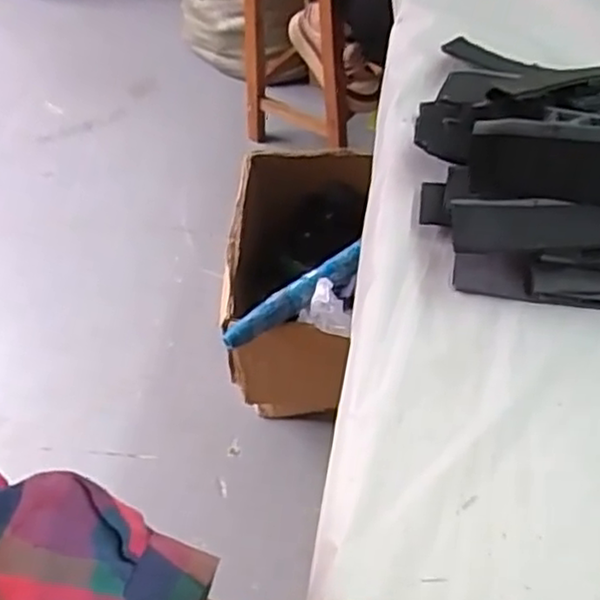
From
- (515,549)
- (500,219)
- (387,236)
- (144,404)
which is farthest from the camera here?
(144,404)

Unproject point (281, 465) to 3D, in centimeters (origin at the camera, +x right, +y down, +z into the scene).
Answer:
(-3.3, 29.5, 119.6)

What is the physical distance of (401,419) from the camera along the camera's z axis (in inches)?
15.07

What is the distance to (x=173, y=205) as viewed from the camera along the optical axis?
161.9 cm

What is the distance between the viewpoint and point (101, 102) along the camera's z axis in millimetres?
1940

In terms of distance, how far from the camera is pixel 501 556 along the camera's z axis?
1.085 ft

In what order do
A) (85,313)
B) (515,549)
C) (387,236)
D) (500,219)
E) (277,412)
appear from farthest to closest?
1. (85,313)
2. (277,412)
3. (387,236)
4. (500,219)
5. (515,549)

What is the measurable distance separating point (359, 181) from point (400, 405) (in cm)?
98.2

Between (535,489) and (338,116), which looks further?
(338,116)

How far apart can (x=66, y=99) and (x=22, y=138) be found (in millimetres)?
166

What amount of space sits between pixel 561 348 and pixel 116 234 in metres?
1.310

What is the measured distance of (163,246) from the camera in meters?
1.549

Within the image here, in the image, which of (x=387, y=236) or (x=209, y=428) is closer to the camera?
(x=387, y=236)

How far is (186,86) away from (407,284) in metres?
1.570

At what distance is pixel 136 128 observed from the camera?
1861mm

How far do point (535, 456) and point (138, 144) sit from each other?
1.628 metres

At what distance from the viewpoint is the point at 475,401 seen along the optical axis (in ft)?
1.255

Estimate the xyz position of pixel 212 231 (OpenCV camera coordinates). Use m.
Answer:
(-0.187, -0.143, 1.546)

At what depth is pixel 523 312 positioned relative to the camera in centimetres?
42.6

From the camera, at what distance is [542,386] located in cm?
38.6

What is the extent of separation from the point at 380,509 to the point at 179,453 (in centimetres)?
95.3

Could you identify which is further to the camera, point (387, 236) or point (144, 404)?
point (144, 404)

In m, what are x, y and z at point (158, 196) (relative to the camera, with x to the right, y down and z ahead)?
(-0.316, -0.227, 1.647)
